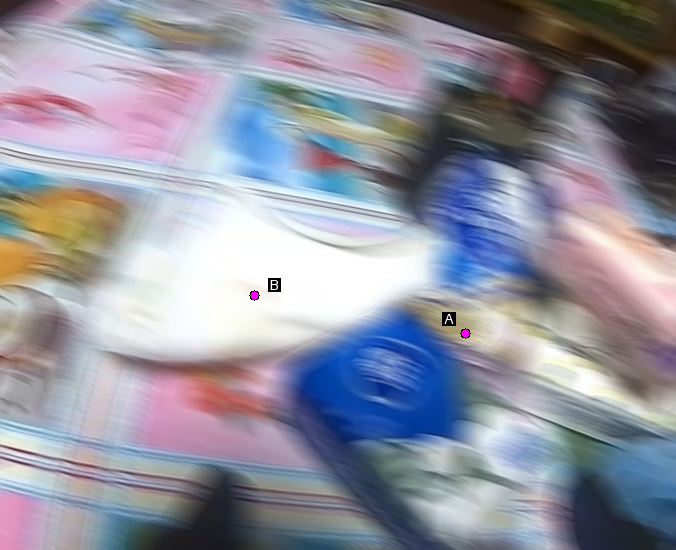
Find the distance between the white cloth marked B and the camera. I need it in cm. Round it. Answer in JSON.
{"estimate_cm": 17}
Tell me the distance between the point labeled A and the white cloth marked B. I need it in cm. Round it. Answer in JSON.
{"estimate_cm": 8}
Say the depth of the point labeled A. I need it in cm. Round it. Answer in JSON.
{"estimate_cm": 18}
